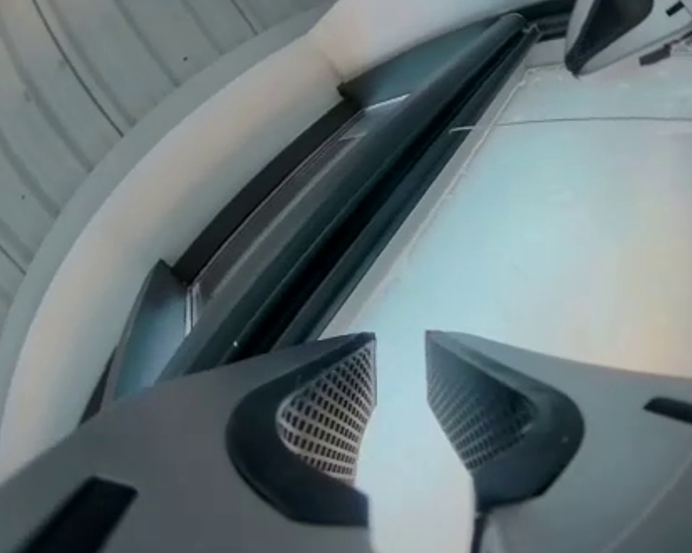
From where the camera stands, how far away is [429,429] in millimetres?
157

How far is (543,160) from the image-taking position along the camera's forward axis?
191 millimetres

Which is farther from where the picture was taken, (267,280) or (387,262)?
(387,262)

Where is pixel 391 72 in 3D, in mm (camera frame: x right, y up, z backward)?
(111, 599, -587)

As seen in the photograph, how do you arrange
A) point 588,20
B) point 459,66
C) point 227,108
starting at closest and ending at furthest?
point 588,20 < point 459,66 < point 227,108

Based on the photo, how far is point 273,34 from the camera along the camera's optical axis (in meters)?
0.700

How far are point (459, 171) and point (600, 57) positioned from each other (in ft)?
0.642

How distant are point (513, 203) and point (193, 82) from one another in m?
1.029

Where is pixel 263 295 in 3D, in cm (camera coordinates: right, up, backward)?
(-5.7, -1.4, -18.2)

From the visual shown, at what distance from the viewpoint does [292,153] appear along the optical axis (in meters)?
0.810

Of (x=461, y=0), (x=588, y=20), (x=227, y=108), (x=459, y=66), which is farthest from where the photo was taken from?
(x=227, y=108)

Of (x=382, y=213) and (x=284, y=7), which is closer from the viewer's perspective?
(x=382, y=213)

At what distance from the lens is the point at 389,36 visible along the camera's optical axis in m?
0.499

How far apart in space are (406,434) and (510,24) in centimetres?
56.5

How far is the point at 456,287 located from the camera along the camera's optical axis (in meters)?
0.198

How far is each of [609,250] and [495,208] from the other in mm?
112

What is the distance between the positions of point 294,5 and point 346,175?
132.7 cm

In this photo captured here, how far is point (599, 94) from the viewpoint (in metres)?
0.164

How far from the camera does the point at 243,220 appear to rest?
808mm

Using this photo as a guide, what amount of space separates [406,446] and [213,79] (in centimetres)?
107.7

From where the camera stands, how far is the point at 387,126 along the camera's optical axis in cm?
20.8

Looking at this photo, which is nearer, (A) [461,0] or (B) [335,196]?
(B) [335,196]

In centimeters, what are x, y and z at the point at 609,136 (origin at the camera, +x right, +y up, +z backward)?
(26.3, 12.9, -14.2)
